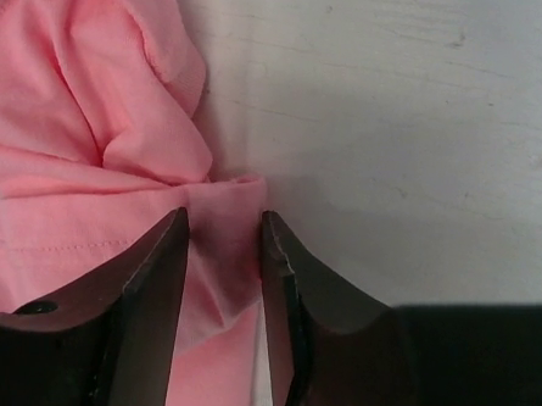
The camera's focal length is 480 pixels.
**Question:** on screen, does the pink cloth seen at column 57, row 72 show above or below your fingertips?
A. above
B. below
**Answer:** A. above

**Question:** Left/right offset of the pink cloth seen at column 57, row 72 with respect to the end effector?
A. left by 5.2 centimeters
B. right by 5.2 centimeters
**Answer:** A. left by 5.2 centimeters

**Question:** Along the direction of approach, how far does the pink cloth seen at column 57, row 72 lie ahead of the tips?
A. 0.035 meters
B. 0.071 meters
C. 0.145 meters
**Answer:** A. 0.035 meters

